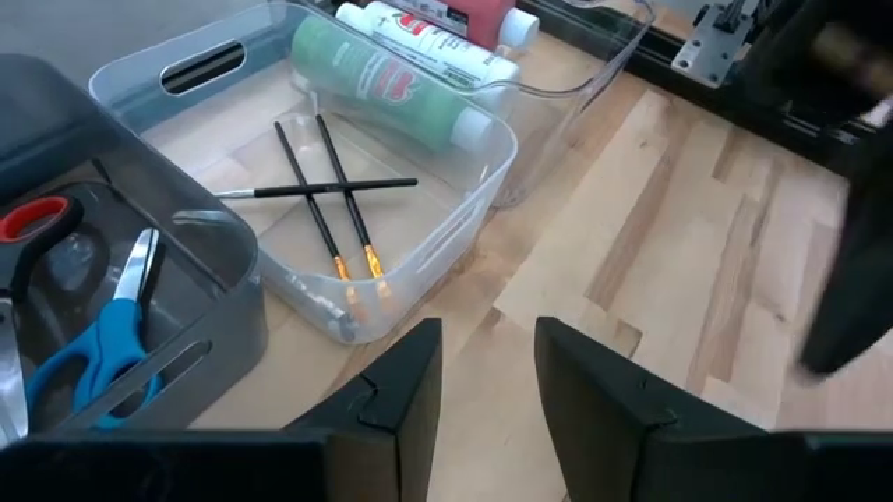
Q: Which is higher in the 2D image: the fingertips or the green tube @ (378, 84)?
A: The green tube @ (378, 84)
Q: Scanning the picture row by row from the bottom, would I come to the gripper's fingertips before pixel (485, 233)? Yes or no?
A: Yes
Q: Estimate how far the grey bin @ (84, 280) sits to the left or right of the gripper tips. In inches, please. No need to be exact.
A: 9 inches left
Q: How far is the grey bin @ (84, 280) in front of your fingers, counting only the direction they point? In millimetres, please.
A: Roughly 135 millimetres
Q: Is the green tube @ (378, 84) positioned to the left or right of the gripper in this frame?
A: Left
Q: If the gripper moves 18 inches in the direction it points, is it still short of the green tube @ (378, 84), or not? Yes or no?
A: No
